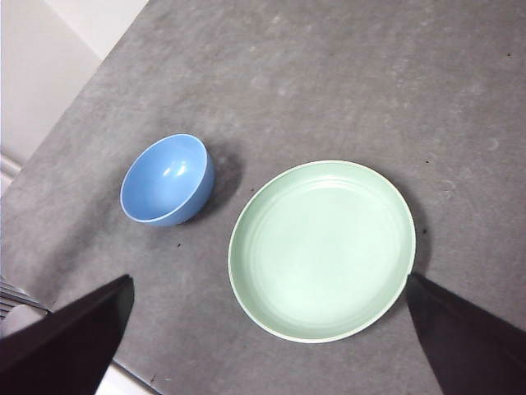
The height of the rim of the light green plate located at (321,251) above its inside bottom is 2.1 centimeters.
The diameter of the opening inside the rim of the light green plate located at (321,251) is 18.4 centimeters.
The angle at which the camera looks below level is 51°.
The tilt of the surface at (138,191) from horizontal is 65°.
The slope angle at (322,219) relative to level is 2°.
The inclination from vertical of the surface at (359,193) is 64°.
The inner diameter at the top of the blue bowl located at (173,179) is 12.7 centimeters.
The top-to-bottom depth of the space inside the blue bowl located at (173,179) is 5.1 centimeters.
